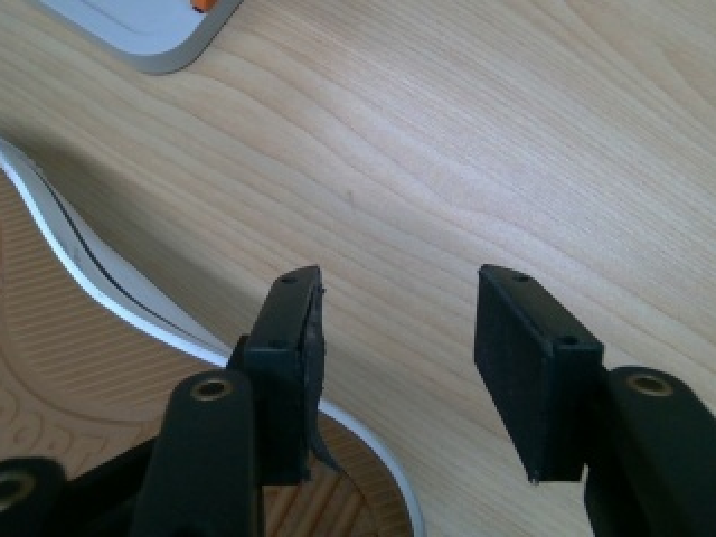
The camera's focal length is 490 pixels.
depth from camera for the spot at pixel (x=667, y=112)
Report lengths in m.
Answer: 0.208m
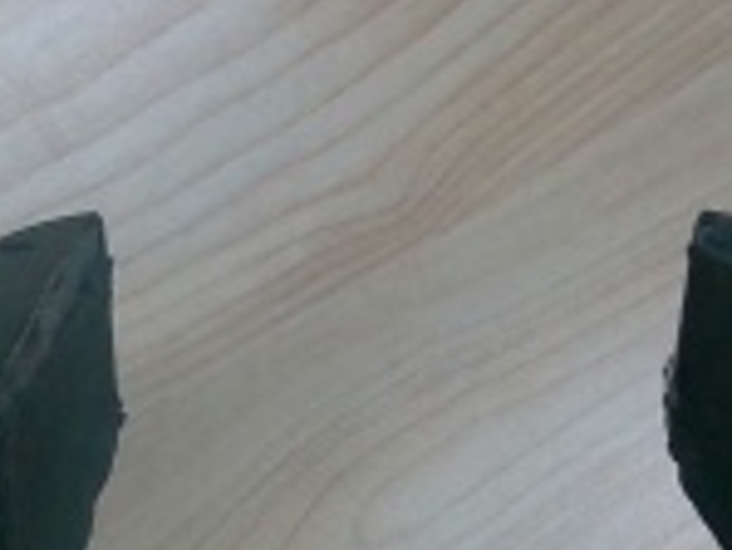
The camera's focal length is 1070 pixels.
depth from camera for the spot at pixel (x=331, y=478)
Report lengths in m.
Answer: 0.216m
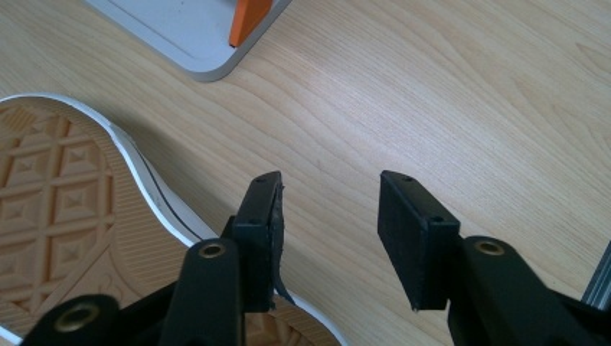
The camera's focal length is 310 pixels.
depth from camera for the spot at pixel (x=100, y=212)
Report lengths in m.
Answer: 0.138m
